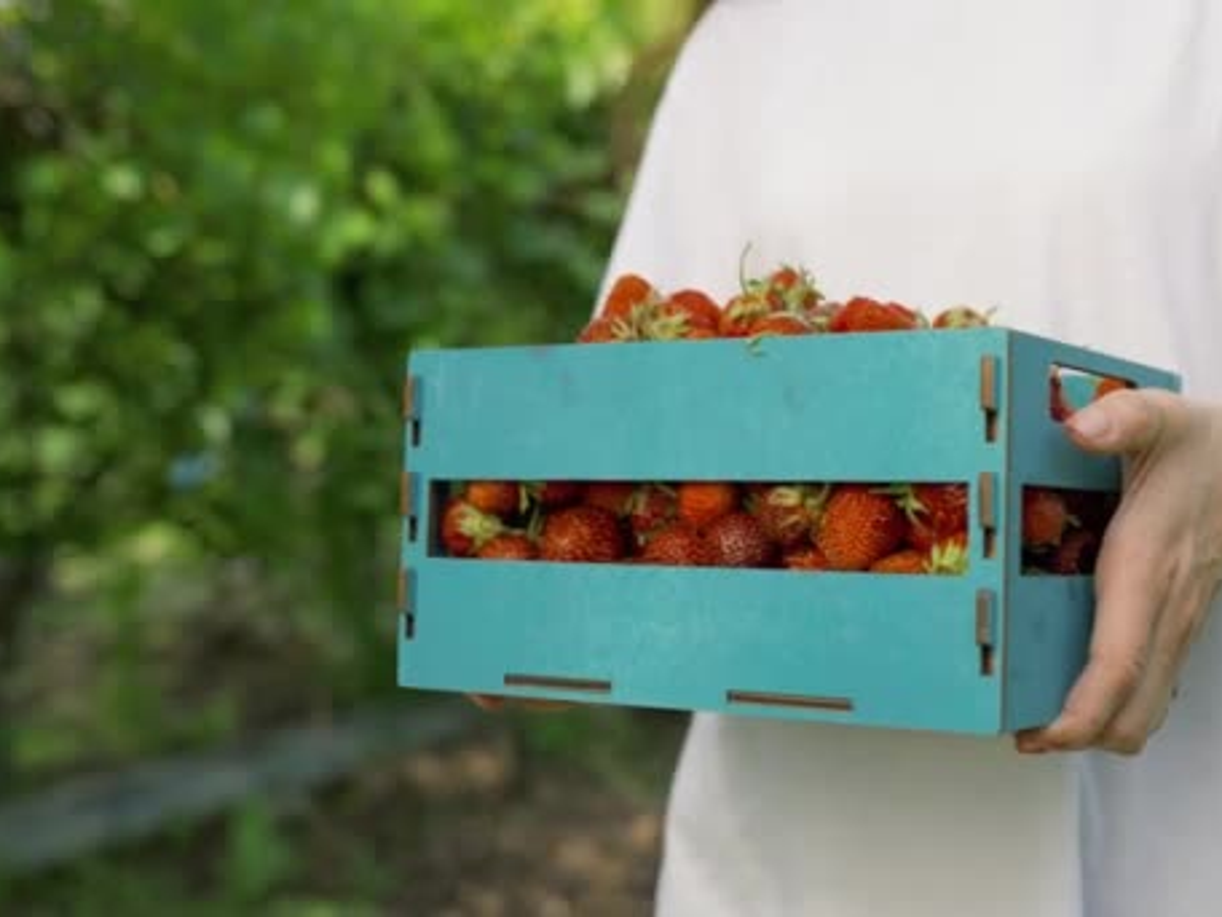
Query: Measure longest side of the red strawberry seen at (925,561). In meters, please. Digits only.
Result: 0.04
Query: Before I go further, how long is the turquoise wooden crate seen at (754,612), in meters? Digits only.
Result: 0.30
